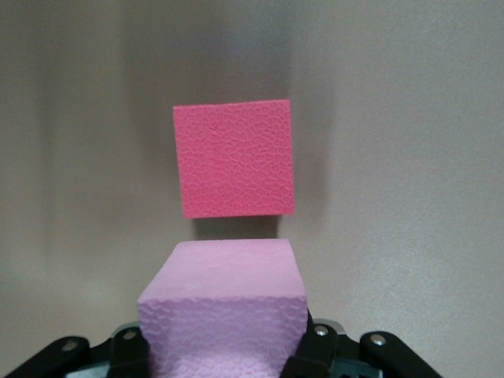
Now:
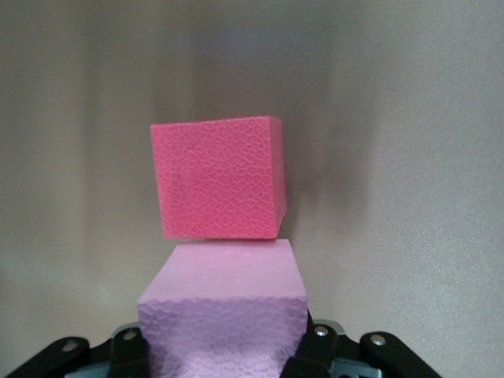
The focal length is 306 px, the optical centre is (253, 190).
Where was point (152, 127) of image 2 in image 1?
[175, 108]
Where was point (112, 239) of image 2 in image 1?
[105, 233]
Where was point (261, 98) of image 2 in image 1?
[265, 91]
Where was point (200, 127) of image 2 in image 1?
[223, 109]
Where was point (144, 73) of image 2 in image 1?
[146, 65]
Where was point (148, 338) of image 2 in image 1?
on the gripper
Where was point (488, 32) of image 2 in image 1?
[465, 38]
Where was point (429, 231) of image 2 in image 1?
[420, 212]
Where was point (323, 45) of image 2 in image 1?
[324, 44]
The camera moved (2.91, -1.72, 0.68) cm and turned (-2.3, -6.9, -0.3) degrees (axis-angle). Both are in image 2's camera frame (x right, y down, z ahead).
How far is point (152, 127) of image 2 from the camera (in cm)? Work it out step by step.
Match in image 1: (175, 108)
Lens distortion: small
Corrected for the turn = (175, 108) rotated by (2.3, 6.9, 0.3) degrees = (213, 96)
Disparity in x = 213 - 152 = 61 px
Pixels from centre = 213 - 253 = -40 px
Depth = (focal length * move right - pixels from centre * move ahead) / disparity = (306 * 2.91 - (-40) * 0.68) / 61 = (890.46 - (-27.2)) / 61 = 917.66 / 61 = 15.0 cm
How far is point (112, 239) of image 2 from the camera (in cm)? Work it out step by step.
Match in image 1: (105, 233)
Lens distortion: small
Corrected for the turn = (105, 233) rotated by (2.3, 6.9, 0.3) degrees = (149, 218)
Disparity in x = 149 - 112 = 37 px
Pixels from centre = 149 - 253 = -104 px
Depth = (focal length * move right - pixels from centre * move ahead) / disparity = (306 * 2.91 - (-104) * 0.68) / 37 = (890.46 - (-70.72)) / 37 = 961.18 / 37 = 26.0 cm
